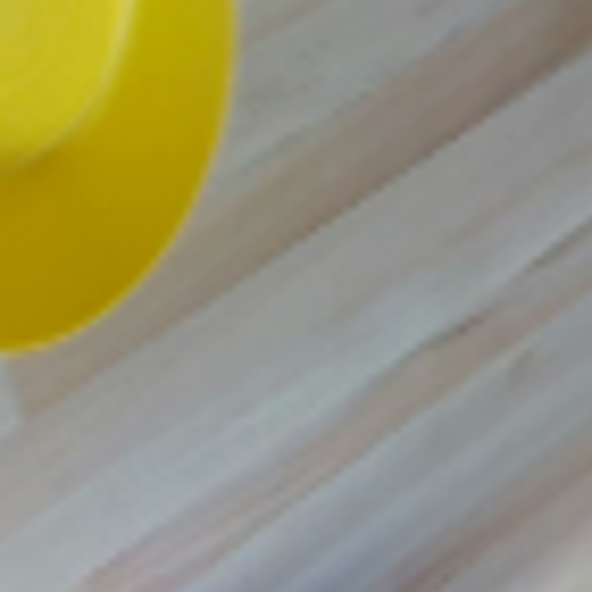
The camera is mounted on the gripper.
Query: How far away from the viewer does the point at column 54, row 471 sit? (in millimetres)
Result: 372 millimetres.
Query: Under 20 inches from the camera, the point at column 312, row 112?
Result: Yes.
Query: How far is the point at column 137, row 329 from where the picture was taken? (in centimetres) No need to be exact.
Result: 37 centimetres.
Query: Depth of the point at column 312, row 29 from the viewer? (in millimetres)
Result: 352 millimetres.
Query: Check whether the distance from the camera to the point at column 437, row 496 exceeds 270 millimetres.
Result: Yes.
